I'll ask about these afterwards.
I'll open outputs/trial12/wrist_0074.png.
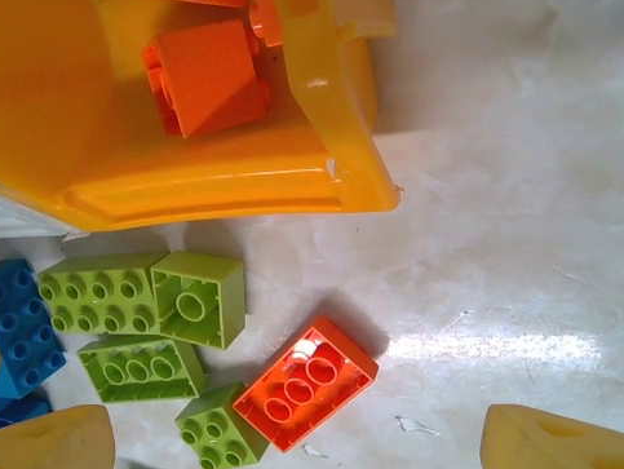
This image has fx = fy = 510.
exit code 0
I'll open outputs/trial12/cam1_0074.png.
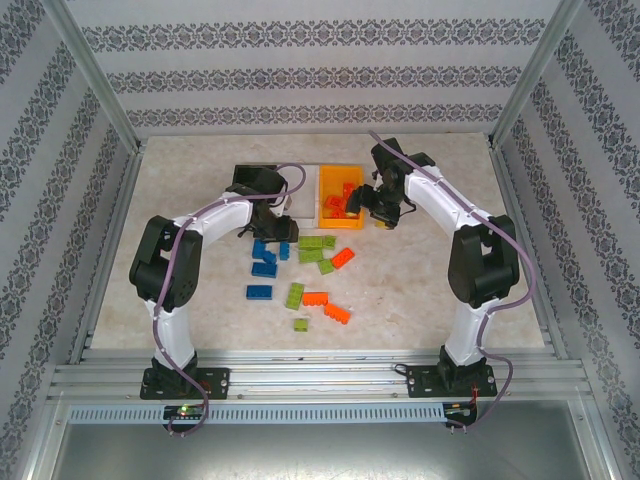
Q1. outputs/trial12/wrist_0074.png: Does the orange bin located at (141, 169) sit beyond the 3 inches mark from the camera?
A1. yes

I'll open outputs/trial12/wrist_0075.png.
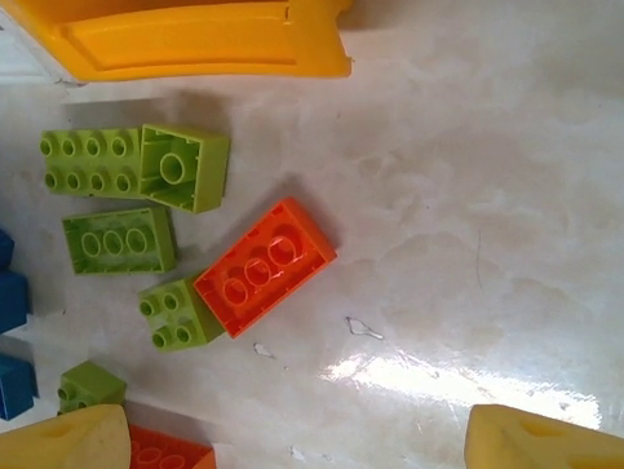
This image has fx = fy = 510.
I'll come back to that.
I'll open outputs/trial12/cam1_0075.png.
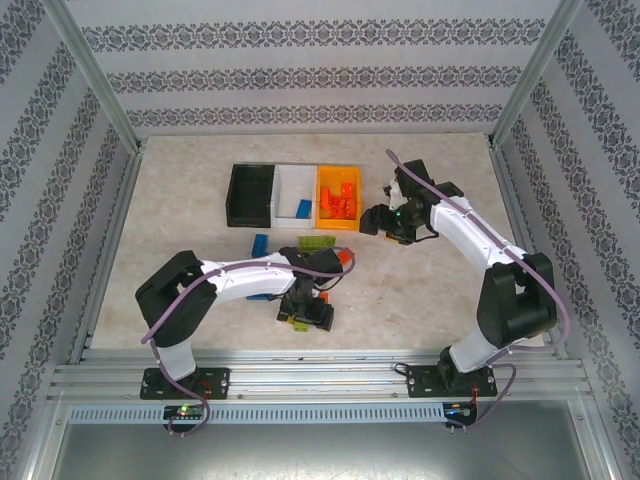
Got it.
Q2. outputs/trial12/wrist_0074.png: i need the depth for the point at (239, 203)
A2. roughly 6.1 inches

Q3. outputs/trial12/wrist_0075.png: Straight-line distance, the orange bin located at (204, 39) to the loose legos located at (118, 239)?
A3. roughly 4.9 inches

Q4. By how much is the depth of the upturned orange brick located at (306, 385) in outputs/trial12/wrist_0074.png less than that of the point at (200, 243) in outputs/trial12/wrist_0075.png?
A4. 1.4 inches

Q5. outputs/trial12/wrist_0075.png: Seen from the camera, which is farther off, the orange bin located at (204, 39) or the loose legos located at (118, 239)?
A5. the loose legos

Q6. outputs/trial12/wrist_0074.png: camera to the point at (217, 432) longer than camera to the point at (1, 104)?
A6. yes

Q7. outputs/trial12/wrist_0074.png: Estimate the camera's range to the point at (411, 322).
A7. roughly 7.6 inches

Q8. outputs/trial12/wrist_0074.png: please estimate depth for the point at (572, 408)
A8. roughly 7.3 inches

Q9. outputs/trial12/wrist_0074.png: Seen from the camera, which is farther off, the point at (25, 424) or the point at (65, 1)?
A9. the point at (65, 1)

